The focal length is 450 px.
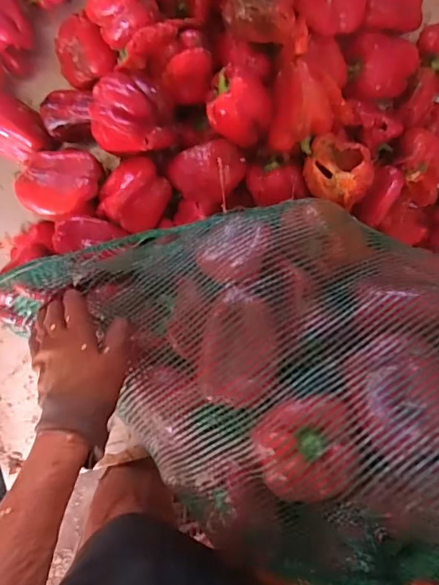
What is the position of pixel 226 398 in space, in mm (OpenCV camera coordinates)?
(7, 99, 431)

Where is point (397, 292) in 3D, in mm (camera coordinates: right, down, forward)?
(173, -1, 438)

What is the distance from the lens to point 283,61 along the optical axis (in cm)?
56.2

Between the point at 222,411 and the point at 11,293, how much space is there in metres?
0.270

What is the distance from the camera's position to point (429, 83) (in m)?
0.597

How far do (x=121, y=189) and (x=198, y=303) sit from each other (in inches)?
7.13

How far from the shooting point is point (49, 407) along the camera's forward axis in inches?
16.85

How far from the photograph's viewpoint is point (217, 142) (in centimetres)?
56.3

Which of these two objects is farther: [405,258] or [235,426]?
[405,258]

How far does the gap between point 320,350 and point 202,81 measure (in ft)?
1.174

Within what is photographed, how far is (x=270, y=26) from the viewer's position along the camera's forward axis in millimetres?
510

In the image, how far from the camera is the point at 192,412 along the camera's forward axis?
1.486 feet

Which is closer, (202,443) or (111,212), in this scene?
(202,443)

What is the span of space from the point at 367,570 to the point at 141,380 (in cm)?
27.2

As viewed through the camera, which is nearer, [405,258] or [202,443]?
[202,443]

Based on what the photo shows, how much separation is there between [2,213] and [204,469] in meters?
0.469

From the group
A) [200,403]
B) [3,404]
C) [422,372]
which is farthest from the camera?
[3,404]

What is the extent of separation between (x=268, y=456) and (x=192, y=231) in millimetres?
235

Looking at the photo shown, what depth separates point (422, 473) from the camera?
342 millimetres

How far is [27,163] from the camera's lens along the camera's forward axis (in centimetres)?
55.2

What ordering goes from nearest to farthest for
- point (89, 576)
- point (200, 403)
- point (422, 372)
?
1. point (422, 372)
2. point (200, 403)
3. point (89, 576)

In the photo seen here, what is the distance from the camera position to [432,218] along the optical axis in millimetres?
644

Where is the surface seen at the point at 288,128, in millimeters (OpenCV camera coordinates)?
(87, -209, 557)
